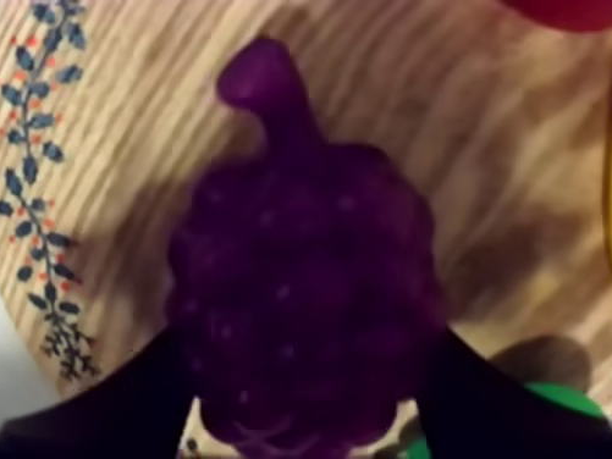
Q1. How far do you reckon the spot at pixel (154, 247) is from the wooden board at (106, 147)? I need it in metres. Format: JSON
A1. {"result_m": 0.032}

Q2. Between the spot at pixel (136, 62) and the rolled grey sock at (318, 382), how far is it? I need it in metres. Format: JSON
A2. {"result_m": null}

